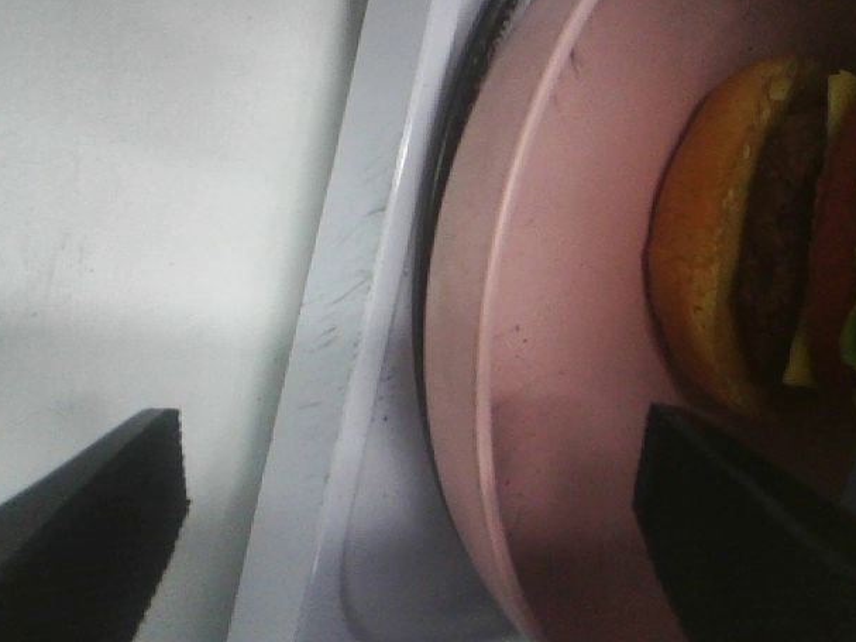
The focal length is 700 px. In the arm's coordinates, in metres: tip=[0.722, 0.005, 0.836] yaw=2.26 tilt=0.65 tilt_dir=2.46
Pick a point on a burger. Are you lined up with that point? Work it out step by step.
Burger: at (756, 247)
Spot straight below the gripper: (213, 330)
Offset right in the image ≈ 0.110 m
Offset up in the image ≈ 0.023 m
Image right, in the arm's axes = (cos(yaw), sin(yaw)) = (cos(2.26), sin(2.26)) = (-0.636, 0.772)
Image up, in the arm's axes = (-sin(yaw), cos(yaw)) = (-0.772, -0.636)
Move = offset right * image right + offset up * image up = 0.110 * (-0.636, 0.772) + 0.023 * (-0.772, -0.636) = (-0.088, 0.070) m
Goal = tip + move = (0.722, 0.005) + (-0.088, 0.070) = (0.634, 0.075) m
Distance to move = sqrt((-0.088)^2 + 0.070^2) = 0.112 m
Lined up (within 0.02 m)? 0.112 >= 0.02, so no
